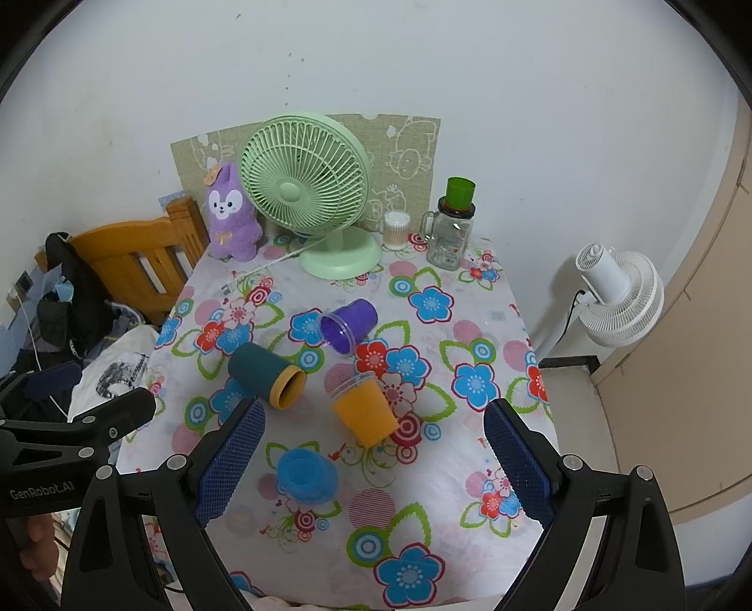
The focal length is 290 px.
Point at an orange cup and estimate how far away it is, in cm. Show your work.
Pixel: (361, 406)
Edges: (344, 423), (385, 397)
Span in pixels = √((385 − 344)² + (423 − 397)²) = 49 px
Real span ≈ 6.0 cm
Depth = focal length × real span ÷ span in pixels = 290 × 6.0 ÷ 49 = 35.5 cm
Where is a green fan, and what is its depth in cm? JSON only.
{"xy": [304, 166], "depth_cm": 34.1}
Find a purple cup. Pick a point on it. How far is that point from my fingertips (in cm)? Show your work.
Where the fingertips would meet: at (375, 401), depth ≈ 12.9 cm
Purple cup: at (343, 327), depth ≈ 40.2 cm
Ahead = object depth − fingertip depth = 40.2 − 12.9 = 27.3 cm
Right of the fingertips ≈ -4.3 cm
Down from the fingertips ≈ -2.8 cm
Straight-line distance = √(ahead² + right² + down²) = √(27.3² + (-4.3)² + (-2.8)²) = 27.8 cm
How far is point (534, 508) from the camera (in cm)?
6.5
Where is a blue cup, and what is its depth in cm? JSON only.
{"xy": [306, 476], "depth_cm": 26.5}
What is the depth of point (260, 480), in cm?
32.5
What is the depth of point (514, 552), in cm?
25.5
